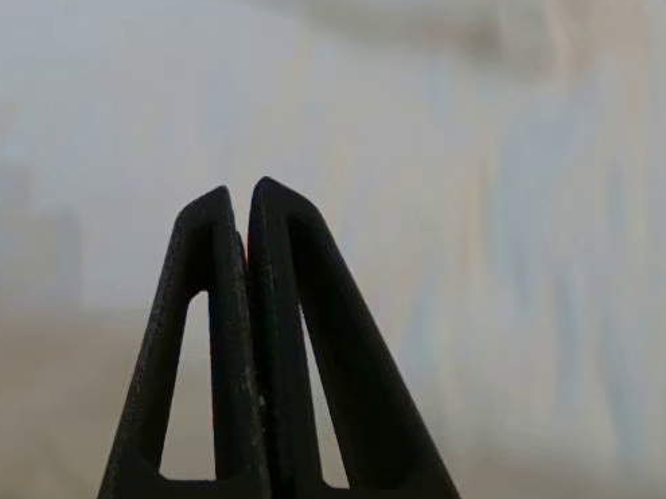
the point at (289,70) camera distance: 405 millimeters.
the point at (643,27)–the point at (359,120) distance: 207 millimeters.
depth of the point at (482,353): 405 millimeters.
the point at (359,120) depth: 412 millimeters.
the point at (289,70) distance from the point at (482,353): 152 millimeters.
